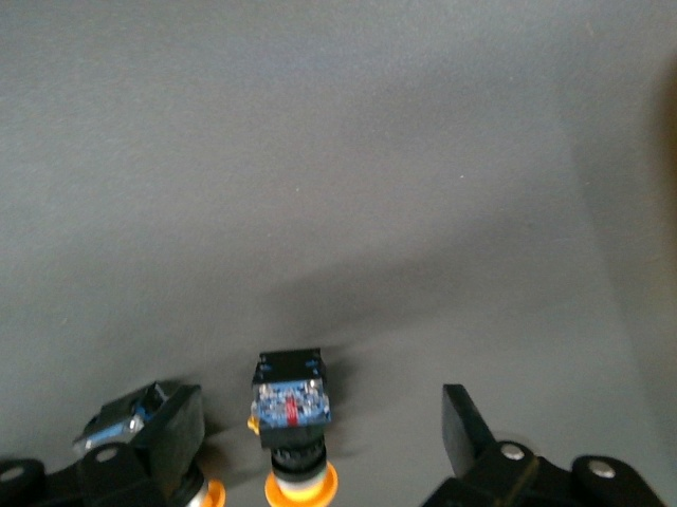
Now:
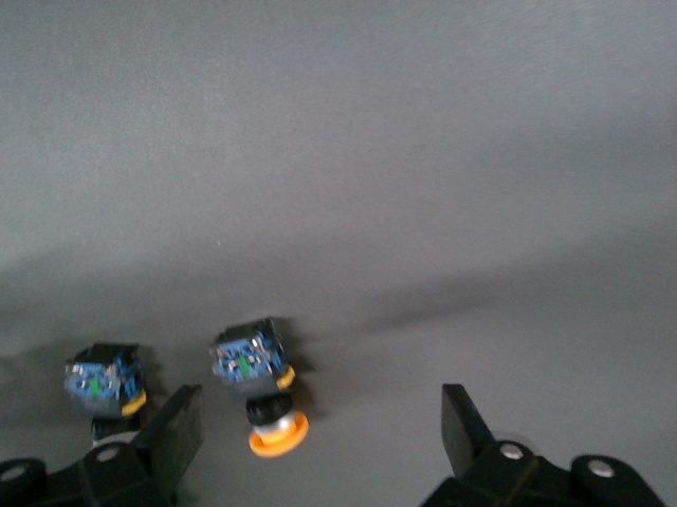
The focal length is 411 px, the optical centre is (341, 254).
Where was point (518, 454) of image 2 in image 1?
on the gripper
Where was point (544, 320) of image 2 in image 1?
[465, 340]
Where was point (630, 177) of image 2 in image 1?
[529, 174]
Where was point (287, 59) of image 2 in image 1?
[96, 87]
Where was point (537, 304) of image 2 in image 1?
[456, 325]
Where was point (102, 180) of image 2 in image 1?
out of view
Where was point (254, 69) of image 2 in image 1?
[55, 104]
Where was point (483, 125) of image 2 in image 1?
[358, 137]
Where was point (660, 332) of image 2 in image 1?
[583, 328]
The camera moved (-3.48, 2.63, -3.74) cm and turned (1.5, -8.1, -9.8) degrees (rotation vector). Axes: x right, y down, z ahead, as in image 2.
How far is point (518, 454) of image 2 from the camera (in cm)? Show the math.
Match in image 1: it moves with the camera, so can't triangulate
Depth ≈ 10.1 cm
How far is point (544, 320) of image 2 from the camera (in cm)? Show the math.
Match in image 1: (465, 340)
Lens distortion: small
With the camera's turn undone = (465, 340) rotated by (-1.5, 8.1, 9.8) degrees = (514, 382)
Parallax in y = 382 − 320 = 62 px
Pixels from centre = 382 − 254 = 128 px
Depth = (focal length × move down − pixels from centre × move ahead) / parallax = (411 × 2.63 − 128 × (-3.74)) / 62 = (1080.93 − (-478.72)) / 62 = 1559.65 / 62 = 25.2 cm
